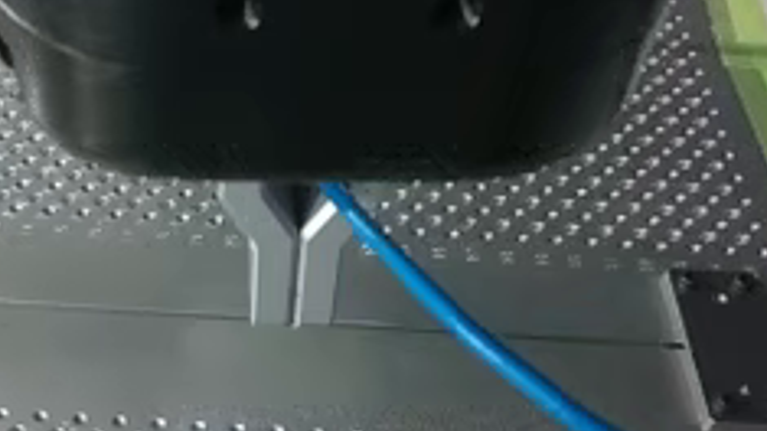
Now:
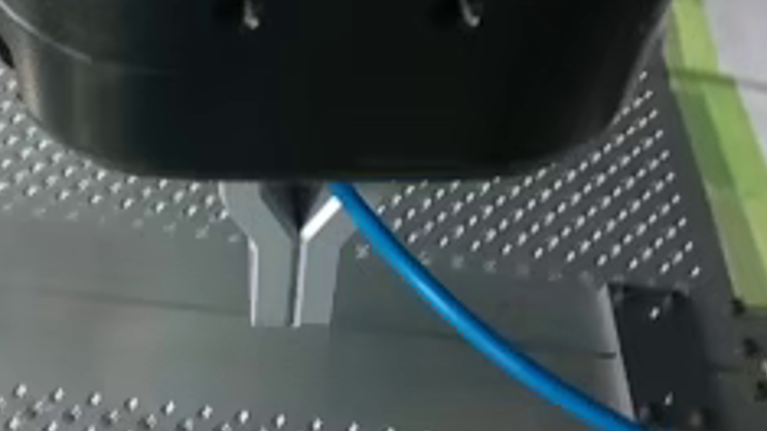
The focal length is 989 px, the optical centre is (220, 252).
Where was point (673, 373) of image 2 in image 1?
[746, 361]
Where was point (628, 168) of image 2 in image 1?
[683, 149]
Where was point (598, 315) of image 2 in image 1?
[661, 303]
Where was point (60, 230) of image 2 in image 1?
[81, 247]
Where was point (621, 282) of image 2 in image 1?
[684, 267]
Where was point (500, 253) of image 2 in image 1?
[551, 244]
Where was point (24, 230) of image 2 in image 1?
[43, 249]
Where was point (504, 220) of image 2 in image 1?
[552, 210]
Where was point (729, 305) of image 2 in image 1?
out of view
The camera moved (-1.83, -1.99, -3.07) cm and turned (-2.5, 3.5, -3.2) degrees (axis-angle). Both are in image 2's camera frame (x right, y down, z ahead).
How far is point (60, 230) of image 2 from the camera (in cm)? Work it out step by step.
In image 1: (81, 247)
Lens distortion: small
With the camera's turn undone = (81, 247) rotated by (2.5, -3.5, 3.2) degrees = (20, 194)
Parallax in x = 20 - 60 = -40 px
Pixels from centre = 20 - 220 = -200 px
Depth = (focal length * move right - pixels from centre * move ahead) / parallax = (989 * (-1.83) - (-200) * (-3.07)) / (-40) = (-1809.87 - 614) / (-40) = -2423.87 / (-40) = 60.6 cm
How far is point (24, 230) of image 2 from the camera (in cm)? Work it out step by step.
In image 1: (43, 249)
Lens distortion: small
With the camera's turn undone = (43, 249) rotated by (2.5, -3.5, 3.2) degrees = (-19, 194)
Parallax in x = -19 - 24 = -43 px
Pixels from centre = -19 - 220 = -239 px
Depth = (focal length * move right - pixels from centre * move ahead) / parallax = (989 * (-1.83) - (-239) * (-3.07)) / (-43) = (-1809.87 - 733.73) / (-43) = -2543.6 / (-43) = 59.2 cm
